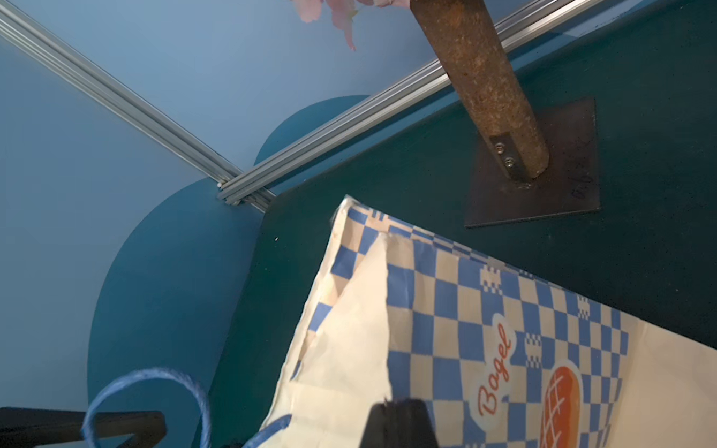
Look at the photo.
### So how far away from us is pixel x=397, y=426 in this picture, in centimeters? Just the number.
8.1

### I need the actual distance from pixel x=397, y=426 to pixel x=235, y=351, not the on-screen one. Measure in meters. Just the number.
0.612

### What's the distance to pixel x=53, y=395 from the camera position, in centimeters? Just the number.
54.3

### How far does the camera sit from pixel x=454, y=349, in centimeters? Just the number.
12.3

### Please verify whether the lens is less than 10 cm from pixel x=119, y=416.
No.

